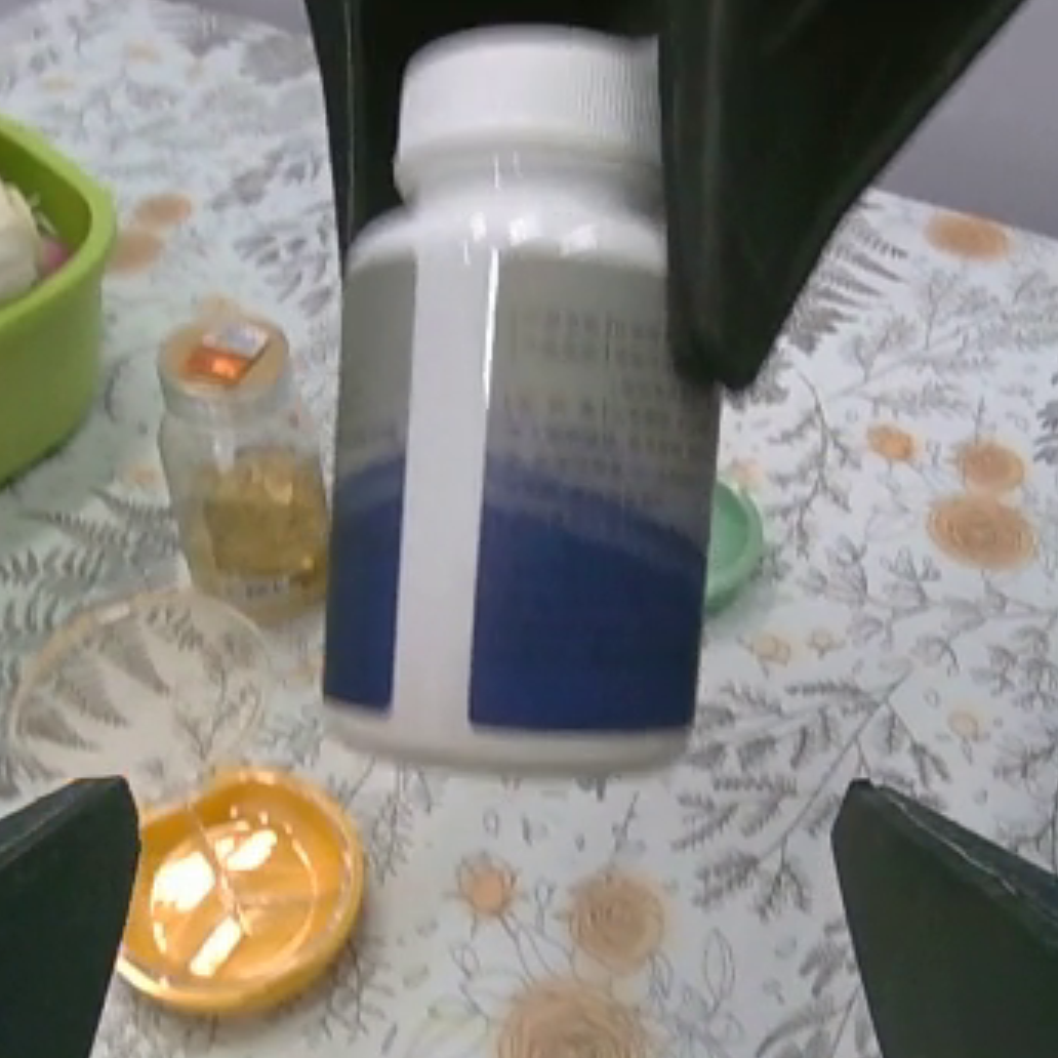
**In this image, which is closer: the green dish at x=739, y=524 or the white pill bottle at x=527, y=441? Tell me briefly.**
The white pill bottle is in front.

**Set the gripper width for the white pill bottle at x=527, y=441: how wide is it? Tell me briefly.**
I'd put it at 0.046 meters.

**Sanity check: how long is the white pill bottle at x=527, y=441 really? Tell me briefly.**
It's about 0.087 meters long.

